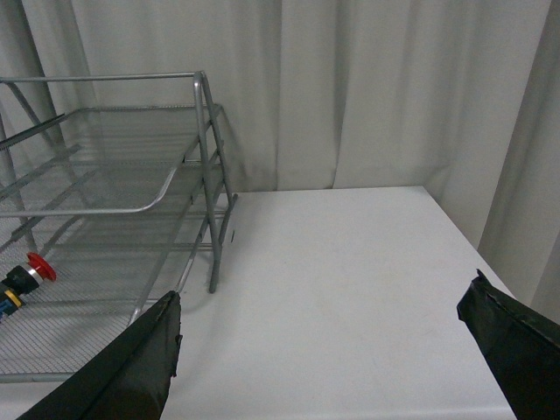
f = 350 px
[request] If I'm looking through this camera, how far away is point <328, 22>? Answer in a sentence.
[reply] It's 22.4in away.
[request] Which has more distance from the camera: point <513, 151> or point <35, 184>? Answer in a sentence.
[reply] It would be point <513, 151>.
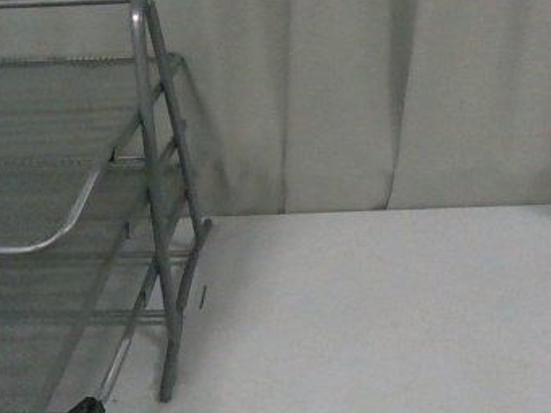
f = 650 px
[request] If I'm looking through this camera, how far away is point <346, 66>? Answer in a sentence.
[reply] It's 25.6in away.
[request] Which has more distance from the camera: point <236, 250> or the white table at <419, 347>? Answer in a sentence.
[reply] It would be point <236, 250>.
